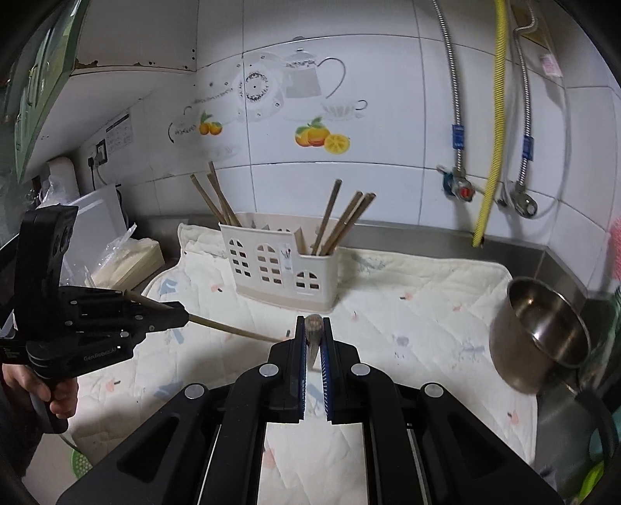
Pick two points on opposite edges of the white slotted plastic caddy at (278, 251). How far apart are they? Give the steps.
Actual size ≈ 15.3 cm
Opposite edges: (275, 304), (281, 215)
Apparent size = √((281 - 275)² + (304 - 215)²) = 89 px
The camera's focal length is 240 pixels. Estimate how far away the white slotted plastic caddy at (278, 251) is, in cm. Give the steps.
Depth = focal length · actual size / apparent size = 240 · 15.3 / 89 = 41.3 cm
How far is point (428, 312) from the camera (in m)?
0.369
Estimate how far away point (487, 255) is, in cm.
36.6
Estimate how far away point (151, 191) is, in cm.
55.6
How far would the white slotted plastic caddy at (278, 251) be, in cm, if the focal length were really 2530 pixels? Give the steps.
Depth = focal length · actual size / apparent size = 2530 · 15.3 / 89 = 434.9 cm
